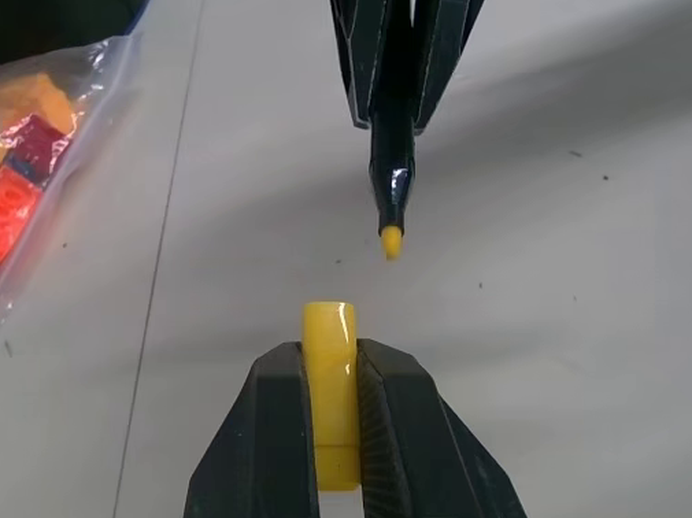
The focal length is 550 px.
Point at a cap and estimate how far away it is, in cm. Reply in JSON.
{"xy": [332, 384], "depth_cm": 9.2}
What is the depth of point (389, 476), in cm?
6.8
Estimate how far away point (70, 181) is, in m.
0.381
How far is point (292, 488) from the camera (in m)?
0.064
